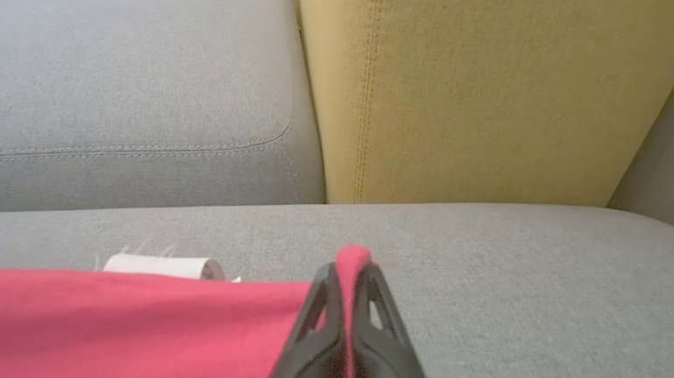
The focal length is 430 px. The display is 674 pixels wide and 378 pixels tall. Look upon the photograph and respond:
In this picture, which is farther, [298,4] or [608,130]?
[298,4]

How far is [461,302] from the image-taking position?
0.753ft

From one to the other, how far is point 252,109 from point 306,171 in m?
0.089

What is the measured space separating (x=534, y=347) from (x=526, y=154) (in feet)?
0.781

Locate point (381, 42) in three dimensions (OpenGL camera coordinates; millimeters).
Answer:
(35, 114, -352)

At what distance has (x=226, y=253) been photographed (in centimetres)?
25.4

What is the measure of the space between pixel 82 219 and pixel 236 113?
220mm

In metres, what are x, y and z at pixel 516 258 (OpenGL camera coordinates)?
(0.115, -0.044, -0.271)

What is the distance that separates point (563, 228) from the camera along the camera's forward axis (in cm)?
31.2

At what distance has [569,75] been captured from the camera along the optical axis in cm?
36.1

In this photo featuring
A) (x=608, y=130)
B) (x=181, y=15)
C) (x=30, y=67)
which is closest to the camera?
(x=608, y=130)

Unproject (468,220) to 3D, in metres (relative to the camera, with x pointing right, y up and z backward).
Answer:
(0.095, -0.023, -0.311)

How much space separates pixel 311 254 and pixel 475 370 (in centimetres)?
11.3

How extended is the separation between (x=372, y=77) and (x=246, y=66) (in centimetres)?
25.6

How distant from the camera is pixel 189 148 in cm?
43.7

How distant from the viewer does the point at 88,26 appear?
23.88 inches

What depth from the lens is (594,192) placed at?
44.3 centimetres

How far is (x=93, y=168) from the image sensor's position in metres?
0.421

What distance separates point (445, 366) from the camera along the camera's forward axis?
0.628ft

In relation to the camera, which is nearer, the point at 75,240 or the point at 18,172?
the point at 75,240

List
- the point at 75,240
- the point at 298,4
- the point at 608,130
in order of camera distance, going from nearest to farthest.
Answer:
1. the point at 75,240
2. the point at 608,130
3. the point at 298,4

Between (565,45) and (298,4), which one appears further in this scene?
(298,4)

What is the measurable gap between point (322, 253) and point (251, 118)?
0.261 metres
